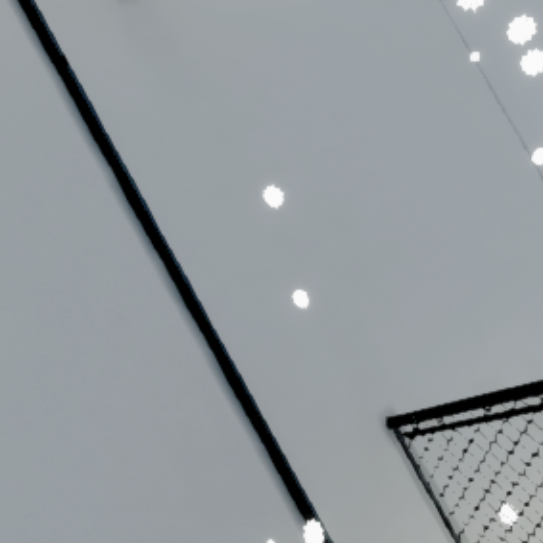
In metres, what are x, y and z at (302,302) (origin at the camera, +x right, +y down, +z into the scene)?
(0.12, 0.15, 2.88)

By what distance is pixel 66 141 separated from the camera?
12.6ft

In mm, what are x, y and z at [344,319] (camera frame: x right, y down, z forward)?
(496, 366, 4580)

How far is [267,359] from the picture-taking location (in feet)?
13.0

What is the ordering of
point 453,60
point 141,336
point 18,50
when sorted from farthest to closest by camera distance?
point 453,60, point 18,50, point 141,336

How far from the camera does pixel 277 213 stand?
454 centimetres

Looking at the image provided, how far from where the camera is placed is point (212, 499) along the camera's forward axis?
348cm

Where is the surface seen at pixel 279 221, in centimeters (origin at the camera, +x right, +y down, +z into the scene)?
(2, -34, 452)

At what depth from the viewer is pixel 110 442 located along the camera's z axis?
3217mm

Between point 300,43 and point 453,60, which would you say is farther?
point 453,60

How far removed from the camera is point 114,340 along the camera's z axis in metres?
3.49

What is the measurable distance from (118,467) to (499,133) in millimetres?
5691

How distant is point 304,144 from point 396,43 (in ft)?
7.10

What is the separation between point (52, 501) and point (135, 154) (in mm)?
2199

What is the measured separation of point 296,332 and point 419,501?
1.46 metres

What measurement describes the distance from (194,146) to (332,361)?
1759 mm

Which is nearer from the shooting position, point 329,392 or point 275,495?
point 275,495

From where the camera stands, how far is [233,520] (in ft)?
11.6

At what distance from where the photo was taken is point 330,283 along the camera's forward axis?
463 cm

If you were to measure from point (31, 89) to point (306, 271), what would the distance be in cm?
221

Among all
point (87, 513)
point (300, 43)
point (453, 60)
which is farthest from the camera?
point (453, 60)

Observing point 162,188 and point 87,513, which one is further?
point 162,188

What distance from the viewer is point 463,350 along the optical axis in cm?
533
